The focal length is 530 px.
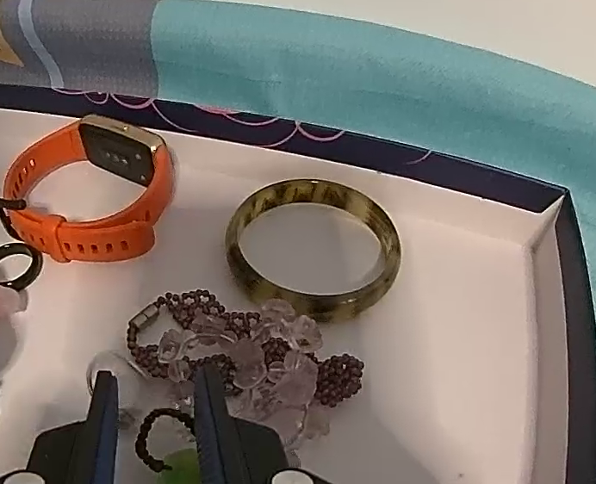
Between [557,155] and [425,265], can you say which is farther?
[557,155]

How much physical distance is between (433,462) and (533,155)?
16.3 cm

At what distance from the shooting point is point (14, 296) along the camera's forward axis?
0.156m

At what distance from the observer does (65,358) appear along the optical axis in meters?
0.150

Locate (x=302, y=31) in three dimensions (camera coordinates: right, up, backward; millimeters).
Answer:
(6, 101, -243)

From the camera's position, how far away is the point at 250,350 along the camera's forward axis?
0.148 meters

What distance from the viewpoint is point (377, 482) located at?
5.29 inches

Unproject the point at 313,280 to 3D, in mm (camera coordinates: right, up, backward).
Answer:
(5, -13, -181)

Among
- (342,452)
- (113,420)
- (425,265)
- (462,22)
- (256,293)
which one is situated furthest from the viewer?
(462,22)

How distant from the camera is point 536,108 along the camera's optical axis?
22.8cm

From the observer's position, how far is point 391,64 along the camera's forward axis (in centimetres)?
23.7

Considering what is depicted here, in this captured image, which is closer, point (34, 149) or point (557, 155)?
point (34, 149)

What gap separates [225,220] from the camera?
0.644ft

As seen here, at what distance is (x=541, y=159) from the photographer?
0.788 feet

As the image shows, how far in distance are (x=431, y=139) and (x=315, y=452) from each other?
166 millimetres

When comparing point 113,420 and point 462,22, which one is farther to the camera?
point 462,22

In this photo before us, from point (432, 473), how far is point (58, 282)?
13.7cm

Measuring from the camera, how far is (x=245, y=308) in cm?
16.9

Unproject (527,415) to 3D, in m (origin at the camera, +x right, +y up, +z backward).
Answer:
(0.076, -0.053, -0.152)

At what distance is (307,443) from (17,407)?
8.6 cm

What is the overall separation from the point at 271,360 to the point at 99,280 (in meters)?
0.071

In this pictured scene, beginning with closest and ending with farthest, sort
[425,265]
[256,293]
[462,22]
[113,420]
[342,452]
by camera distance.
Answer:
1. [113,420]
2. [342,452]
3. [256,293]
4. [425,265]
5. [462,22]

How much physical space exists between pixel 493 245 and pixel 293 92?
0.399ft
